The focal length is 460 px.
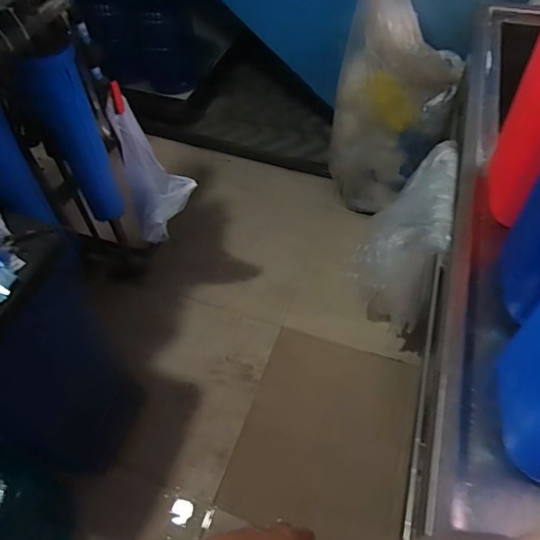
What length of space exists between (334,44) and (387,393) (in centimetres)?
135.3

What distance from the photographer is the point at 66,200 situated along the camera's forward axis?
193.8 cm

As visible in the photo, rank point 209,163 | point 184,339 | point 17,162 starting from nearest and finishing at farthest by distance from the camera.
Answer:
1. point 17,162
2. point 184,339
3. point 209,163

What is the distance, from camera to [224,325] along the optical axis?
1597 millimetres

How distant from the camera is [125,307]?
1822 millimetres

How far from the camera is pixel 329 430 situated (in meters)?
1.566

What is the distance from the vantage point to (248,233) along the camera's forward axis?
2.007m

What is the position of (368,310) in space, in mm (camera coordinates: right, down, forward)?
(344, 140, 1634)

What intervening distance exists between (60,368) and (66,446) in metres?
0.586

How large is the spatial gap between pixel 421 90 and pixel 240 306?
0.915m

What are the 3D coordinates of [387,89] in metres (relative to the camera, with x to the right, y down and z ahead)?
(0.369, -0.569, 1.443)

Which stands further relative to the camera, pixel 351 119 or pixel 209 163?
pixel 209 163

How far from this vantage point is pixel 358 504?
59.10 inches

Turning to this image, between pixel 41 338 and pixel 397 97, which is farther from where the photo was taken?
pixel 41 338

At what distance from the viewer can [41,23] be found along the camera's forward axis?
2.980ft

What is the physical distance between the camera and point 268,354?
5.181 ft

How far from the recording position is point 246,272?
170.2 centimetres

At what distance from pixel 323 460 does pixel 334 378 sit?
26.4 cm

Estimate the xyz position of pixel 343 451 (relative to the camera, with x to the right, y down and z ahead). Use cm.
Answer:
(24.1, 59.6, 155.1)

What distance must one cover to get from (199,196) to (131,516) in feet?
4.102

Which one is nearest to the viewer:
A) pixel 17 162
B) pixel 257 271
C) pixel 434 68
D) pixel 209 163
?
pixel 17 162

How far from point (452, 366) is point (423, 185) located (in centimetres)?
76.7
